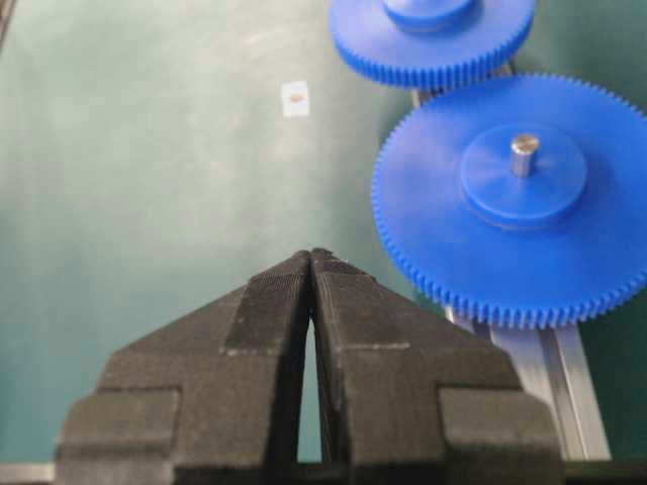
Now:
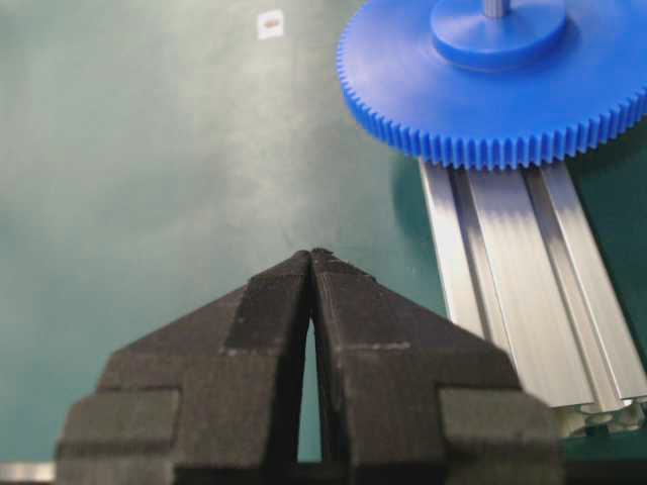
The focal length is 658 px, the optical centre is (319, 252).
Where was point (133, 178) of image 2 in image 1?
[170, 268]
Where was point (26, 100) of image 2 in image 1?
[55, 163]
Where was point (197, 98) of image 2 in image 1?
[226, 181]
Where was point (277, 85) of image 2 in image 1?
[303, 174]
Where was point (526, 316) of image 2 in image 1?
hidden
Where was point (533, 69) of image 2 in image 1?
[552, 233]
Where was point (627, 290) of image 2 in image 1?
[620, 435]
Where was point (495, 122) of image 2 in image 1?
[517, 290]
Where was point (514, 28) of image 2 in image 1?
[536, 190]
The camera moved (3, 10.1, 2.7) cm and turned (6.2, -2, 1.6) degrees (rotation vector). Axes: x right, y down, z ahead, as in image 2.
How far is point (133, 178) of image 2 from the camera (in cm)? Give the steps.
Same point in image 1: (170, 268)
Lens distortion: small
Corrected for the turn = (170, 268) rotated by (-6.2, 2, -1.6) degrees = (194, 343)
Shift in y = 343 - 178 = 165 px
Pixels from centre = 343 - 252 = 91 px
Depth = (focal length * move down - pixels from centre * move ahead) / shift = (658 * 10.1 - 91 * 2.7) / 165 = (6645.8 - 245.7) / 165 = 6400.1 / 165 = 38.8 cm
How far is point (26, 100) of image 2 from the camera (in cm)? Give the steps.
Same point in image 1: (55, 163)
Lens distortion: small
Corrected for the turn = (55, 163) rotated by (-6.2, 2, -1.6) degrees = (82, 242)
Shift in y = 242 - 100 = 142 px
Pixels from centre = 242 - 252 = -10 px
Depth = (focal length * move down - pixels from centre * move ahead) / shift = (658 * 10.1 - (-10) * 2.7) / 142 = (6645.8 - (-27)) / 142 = 6672.8 / 142 = 47.0 cm
